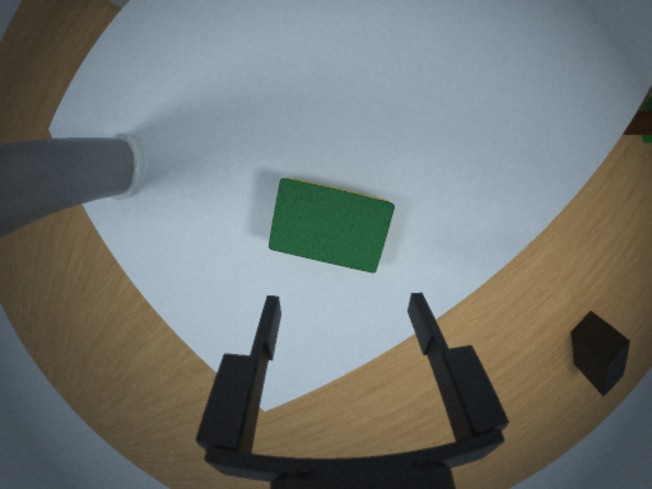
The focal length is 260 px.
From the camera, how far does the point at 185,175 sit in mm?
269

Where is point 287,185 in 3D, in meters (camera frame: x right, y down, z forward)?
(-0.037, -0.056, 0.238)

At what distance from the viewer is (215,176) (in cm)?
26.8

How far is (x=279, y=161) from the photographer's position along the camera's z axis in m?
0.260

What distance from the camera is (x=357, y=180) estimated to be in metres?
0.262

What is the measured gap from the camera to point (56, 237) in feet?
3.333

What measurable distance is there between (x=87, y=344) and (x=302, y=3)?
2.304 metres

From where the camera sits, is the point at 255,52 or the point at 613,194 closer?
the point at 255,52

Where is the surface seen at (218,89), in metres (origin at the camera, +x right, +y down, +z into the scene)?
(-0.122, -0.176, 0.239)

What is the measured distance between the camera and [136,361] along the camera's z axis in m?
1.209

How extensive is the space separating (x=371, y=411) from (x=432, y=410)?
35.9 centimetres

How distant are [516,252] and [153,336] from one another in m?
1.542

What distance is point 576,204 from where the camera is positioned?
2.632ft

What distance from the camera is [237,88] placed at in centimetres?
23.9

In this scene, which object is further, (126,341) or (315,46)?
(126,341)

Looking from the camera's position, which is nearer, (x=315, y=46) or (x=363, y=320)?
(x=315, y=46)

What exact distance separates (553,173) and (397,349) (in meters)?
0.975

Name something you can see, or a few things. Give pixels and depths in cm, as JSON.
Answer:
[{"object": "sponge", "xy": [330, 224], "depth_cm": 24.6}]
